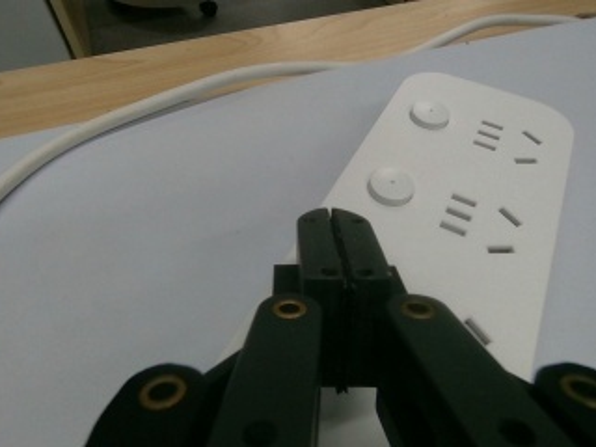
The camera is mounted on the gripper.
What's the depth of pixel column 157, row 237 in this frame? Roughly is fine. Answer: 15 cm from the camera.
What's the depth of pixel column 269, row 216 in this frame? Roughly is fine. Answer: 16 cm from the camera.
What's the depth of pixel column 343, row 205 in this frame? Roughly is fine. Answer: 13 cm from the camera.
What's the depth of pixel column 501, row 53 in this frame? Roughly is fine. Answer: 24 cm from the camera.
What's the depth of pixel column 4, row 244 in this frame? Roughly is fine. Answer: 15 cm from the camera.
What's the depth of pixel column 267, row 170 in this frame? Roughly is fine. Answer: 18 cm from the camera.
